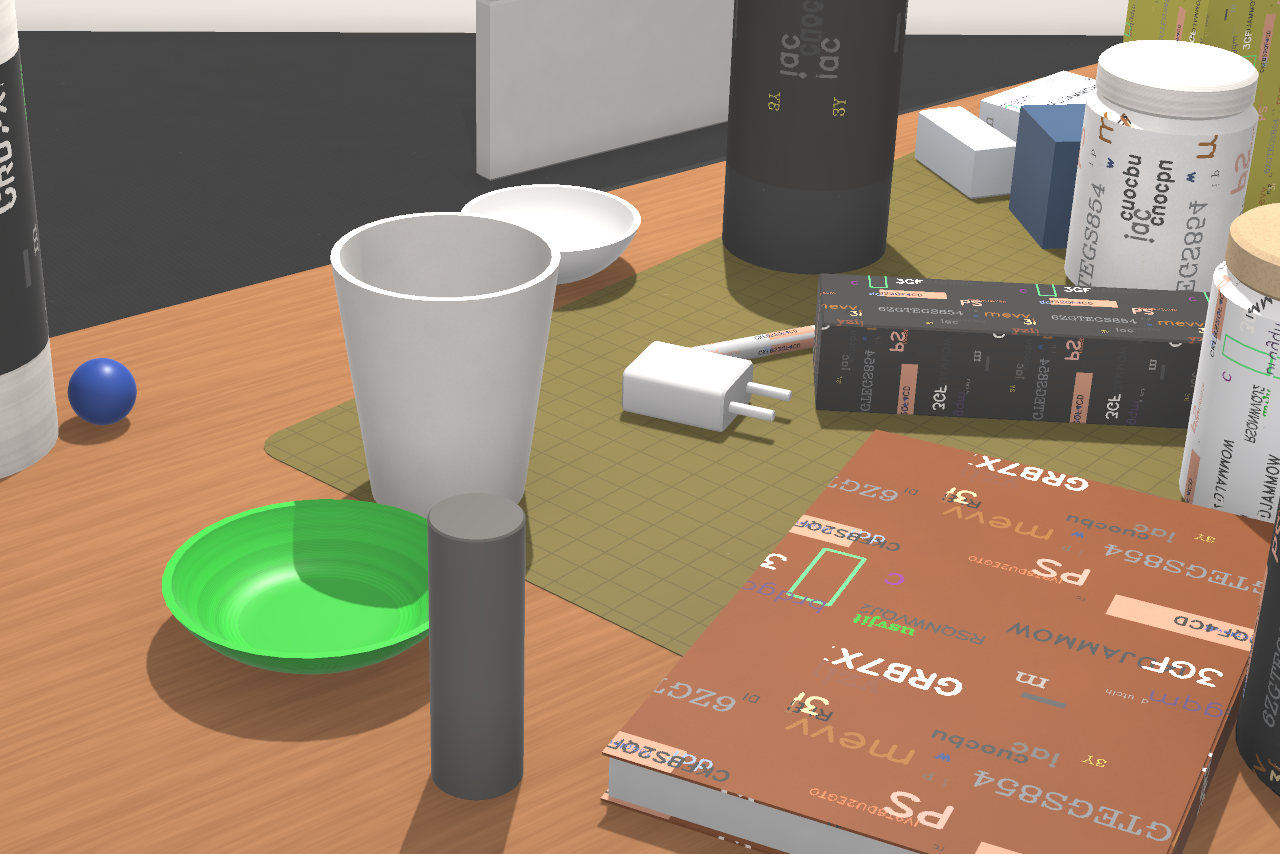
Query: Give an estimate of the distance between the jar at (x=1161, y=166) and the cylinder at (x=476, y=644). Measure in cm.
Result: 43.9 cm
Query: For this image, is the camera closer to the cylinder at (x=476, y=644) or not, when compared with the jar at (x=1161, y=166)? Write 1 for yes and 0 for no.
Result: 1
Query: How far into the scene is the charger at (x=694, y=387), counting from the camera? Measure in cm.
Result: 82.6 cm
